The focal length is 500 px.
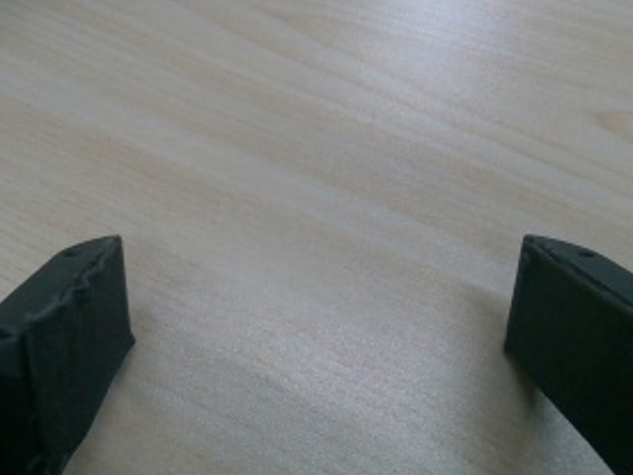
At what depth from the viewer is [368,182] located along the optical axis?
0.405 ft

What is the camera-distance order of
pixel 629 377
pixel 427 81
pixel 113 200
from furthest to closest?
pixel 427 81
pixel 113 200
pixel 629 377

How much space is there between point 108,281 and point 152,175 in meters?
0.048

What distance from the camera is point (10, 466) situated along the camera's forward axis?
6.0 cm

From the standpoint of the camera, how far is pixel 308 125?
130 mm

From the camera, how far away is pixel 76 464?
9.0 centimetres

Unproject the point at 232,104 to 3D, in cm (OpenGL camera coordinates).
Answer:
(-2.3, 3.6, -13.2)

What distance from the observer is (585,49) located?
150mm

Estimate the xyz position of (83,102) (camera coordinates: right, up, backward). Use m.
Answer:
(-0.063, 0.037, -0.129)

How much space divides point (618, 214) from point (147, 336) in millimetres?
112

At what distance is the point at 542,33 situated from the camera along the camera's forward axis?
152 mm

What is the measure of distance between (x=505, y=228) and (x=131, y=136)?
0.095 metres

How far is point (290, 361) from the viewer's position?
102mm

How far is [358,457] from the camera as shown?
0.312 ft

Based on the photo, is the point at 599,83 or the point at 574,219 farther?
the point at 599,83

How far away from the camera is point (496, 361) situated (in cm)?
10.6

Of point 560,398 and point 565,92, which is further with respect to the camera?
point 565,92

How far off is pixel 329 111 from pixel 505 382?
7.7cm

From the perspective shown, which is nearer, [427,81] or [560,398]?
[560,398]

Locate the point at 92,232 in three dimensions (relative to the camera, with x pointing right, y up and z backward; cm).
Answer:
(-5.2, 0.1, -11.2)

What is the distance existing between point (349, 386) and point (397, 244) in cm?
3.4

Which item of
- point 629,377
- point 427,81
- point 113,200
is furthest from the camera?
point 427,81

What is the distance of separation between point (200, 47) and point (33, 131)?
0.052 metres
